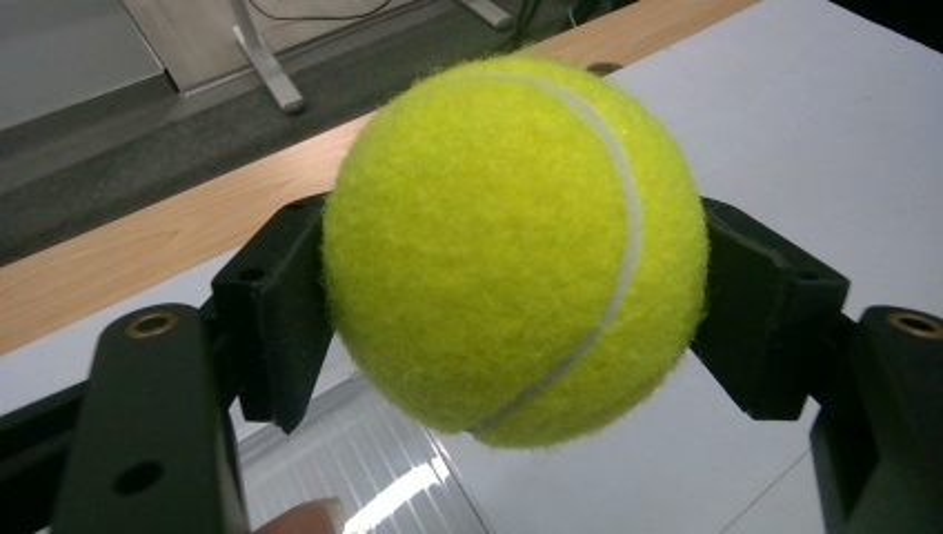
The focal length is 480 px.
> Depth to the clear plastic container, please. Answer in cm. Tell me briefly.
Looking through the camera, the clear plastic container is about 24.3 cm away.
